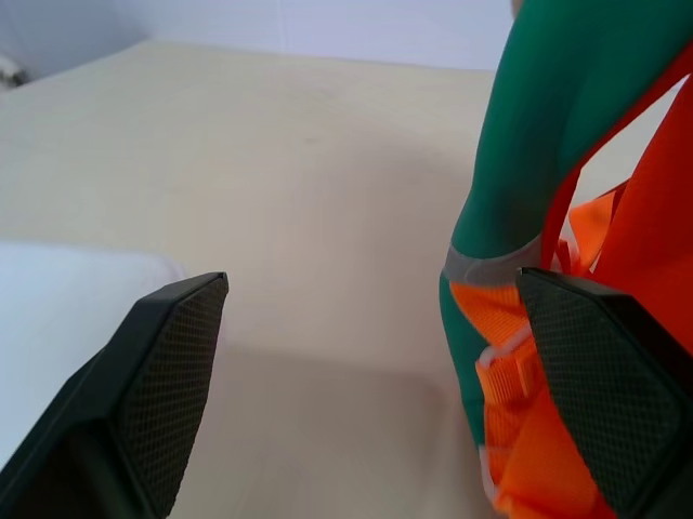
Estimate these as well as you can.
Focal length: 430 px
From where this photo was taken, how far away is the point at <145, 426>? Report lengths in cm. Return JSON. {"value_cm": 6.2}
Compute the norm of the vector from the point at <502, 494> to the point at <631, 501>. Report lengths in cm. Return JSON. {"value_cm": 6.7}
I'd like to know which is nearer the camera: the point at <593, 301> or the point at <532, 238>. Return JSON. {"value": "point at <593, 301>"}
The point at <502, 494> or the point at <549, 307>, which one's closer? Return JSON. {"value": "point at <549, 307>"}
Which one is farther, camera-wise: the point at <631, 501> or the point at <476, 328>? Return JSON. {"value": "point at <476, 328>"}
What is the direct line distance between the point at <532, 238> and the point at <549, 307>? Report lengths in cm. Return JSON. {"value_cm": 3.4}
